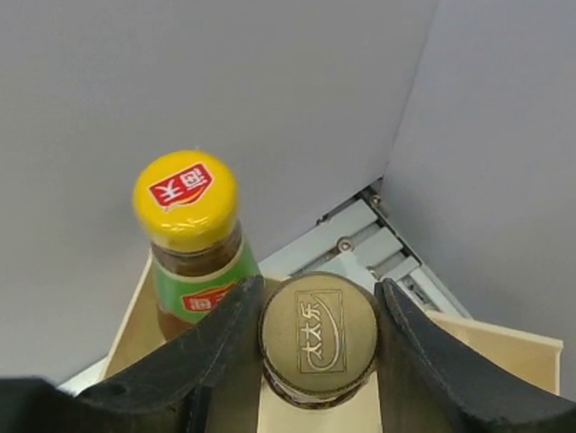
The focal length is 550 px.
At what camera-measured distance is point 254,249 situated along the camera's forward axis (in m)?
0.377

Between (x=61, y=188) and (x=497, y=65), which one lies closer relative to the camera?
(x=61, y=188)

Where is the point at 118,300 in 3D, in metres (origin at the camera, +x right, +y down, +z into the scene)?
(-0.096, 0.048, 0.314)

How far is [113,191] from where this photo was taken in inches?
9.56

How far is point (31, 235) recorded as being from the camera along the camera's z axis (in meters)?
0.230

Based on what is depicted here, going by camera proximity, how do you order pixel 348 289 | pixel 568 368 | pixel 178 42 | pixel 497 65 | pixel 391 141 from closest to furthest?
pixel 348 289, pixel 178 42, pixel 497 65, pixel 568 368, pixel 391 141

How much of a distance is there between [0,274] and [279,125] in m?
0.146

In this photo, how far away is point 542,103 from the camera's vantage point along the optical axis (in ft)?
0.849

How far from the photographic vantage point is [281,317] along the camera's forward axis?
128mm

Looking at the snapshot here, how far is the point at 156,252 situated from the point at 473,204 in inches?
8.95

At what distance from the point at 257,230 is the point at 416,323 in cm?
25.7

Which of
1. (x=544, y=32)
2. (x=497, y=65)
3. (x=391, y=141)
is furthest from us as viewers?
(x=391, y=141)

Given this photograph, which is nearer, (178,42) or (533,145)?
(178,42)

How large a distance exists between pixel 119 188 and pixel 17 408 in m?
0.215

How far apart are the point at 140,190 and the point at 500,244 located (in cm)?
24.7

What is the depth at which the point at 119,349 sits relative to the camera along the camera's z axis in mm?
275

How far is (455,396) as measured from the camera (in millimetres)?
70

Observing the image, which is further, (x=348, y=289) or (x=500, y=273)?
(x=500, y=273)

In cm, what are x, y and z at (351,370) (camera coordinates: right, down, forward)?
(1.5, 3.6, 12.6)

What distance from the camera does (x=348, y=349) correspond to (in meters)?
0.128

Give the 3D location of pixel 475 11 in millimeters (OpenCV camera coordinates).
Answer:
(95, -103, 269)

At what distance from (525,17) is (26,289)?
261 mm

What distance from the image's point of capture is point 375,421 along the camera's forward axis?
1.054ft
